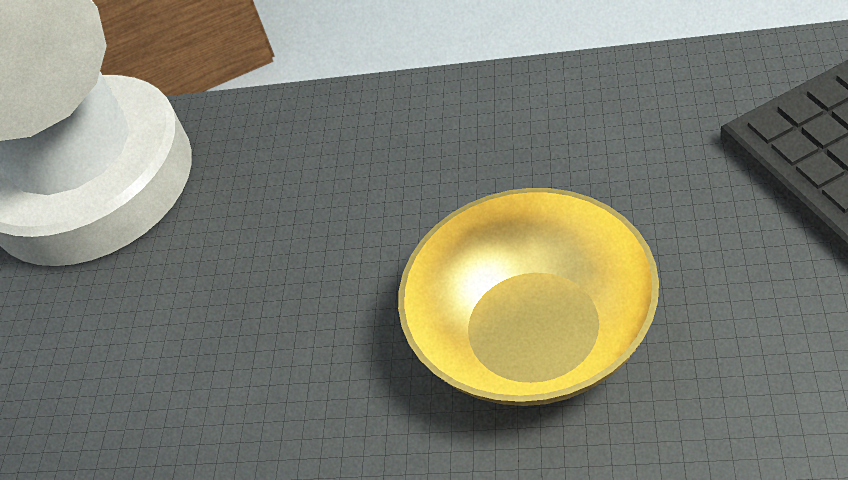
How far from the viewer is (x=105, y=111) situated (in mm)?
573

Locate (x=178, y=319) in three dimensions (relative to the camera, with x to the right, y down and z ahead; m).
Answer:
(-0.131, 0.042, 0.551)

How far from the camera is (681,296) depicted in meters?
0.502

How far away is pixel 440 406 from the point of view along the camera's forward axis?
19.24 inches

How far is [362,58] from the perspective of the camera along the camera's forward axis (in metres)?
1.642

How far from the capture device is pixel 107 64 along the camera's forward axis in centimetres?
155.6

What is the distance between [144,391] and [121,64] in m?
1.139

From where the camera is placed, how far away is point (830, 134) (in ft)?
1.722

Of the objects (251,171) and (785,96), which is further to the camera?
(251,171)

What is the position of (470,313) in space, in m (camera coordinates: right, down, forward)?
(0.023, 0.037, 0.513)

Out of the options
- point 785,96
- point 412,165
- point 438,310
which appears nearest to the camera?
point 438,310

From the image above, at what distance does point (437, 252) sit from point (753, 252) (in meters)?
0.156

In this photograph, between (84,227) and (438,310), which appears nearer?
(438,310)

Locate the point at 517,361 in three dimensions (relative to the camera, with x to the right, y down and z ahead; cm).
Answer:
(4.4, 5.8, 49.1)

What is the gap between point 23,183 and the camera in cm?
57.6

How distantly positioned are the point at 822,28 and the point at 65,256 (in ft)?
1.479

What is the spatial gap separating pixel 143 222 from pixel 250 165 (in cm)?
7.1

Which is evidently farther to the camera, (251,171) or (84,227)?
(251,171)

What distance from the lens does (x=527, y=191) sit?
51.3cm

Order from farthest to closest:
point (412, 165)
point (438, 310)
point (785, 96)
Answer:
1. point (412, 165)
2. point (785, 96)
3. point (438, 310)

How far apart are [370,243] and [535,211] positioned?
0.096 m

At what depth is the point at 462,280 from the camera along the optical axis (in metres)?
0.518

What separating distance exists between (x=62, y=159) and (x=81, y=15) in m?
0.095
